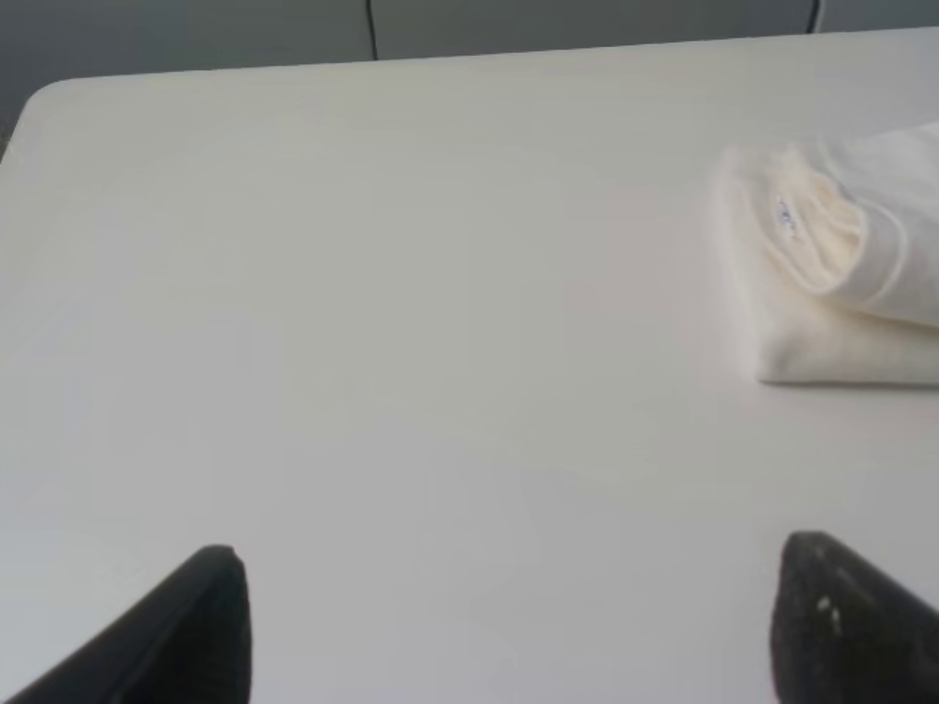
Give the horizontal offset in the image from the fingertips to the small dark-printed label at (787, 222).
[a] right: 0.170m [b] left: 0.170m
a
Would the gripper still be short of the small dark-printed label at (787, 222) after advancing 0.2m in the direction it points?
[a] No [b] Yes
b
